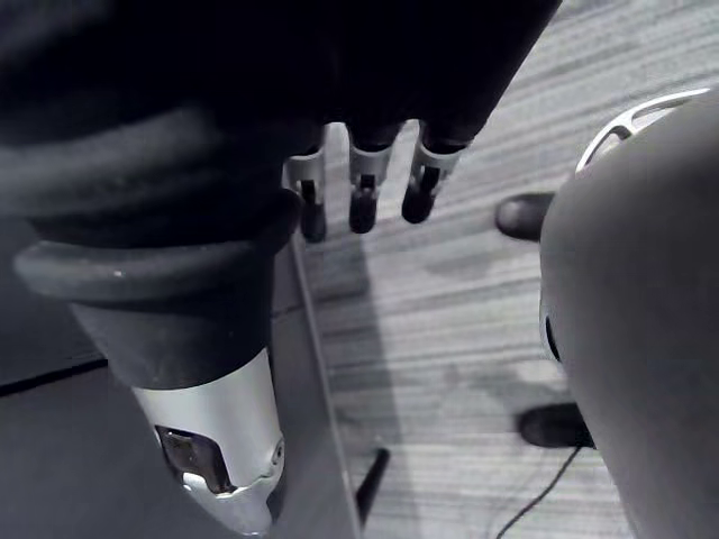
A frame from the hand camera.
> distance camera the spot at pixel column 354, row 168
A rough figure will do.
15 cm
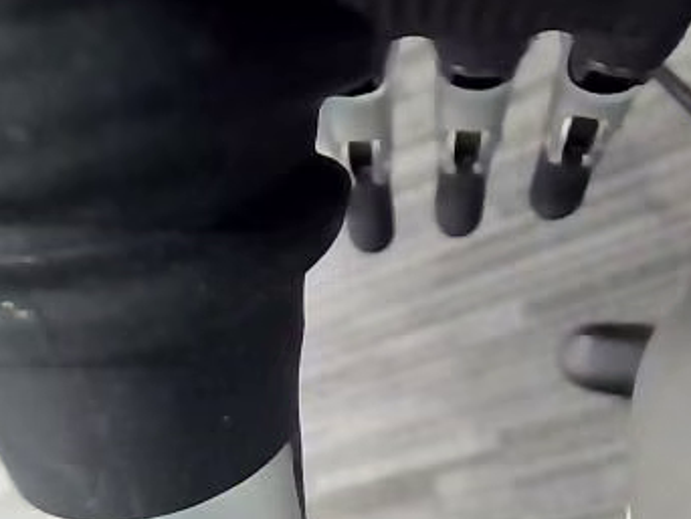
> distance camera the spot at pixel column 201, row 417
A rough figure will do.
6 cm
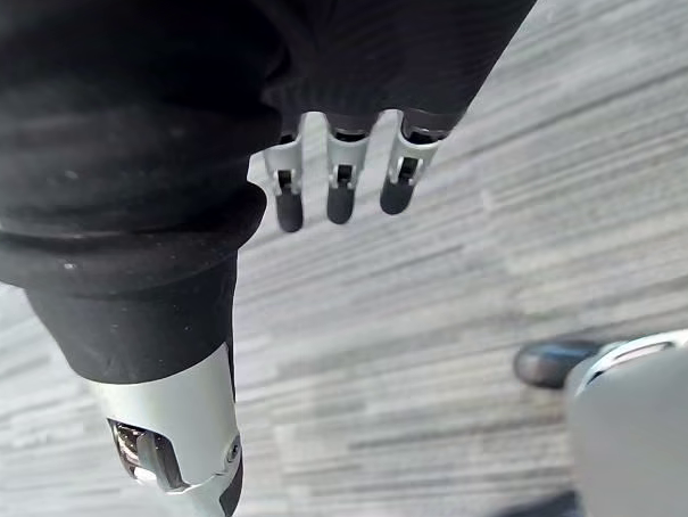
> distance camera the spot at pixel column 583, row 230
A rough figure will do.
53 cm
